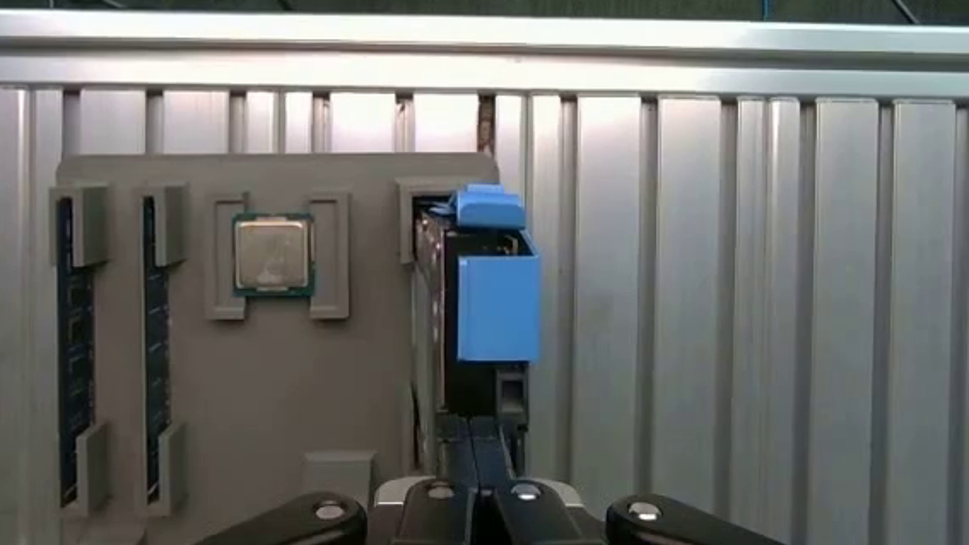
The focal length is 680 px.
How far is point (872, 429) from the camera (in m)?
0.335
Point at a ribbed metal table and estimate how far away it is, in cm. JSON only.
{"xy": [730, 284], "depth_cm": 33.2}
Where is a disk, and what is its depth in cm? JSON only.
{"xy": [477, 304], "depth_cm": 16.7}
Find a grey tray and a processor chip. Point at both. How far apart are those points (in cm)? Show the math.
Grey tray: at (356, 426), depth: about 32.0 cm
Processor chip: at (272, 257), depth: about 30.5 cm
Difference across the image: about 8.9 cm
Depth difference = 32.0 - 30.5 = 1.5 cm
Straight-line distance = sqrt(difference across the image^2 + depth difference^2) = sqrt(8.9^2 + 1.5^2) = 9.0 cm
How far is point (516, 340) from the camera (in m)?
0.168
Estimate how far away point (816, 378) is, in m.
0.333
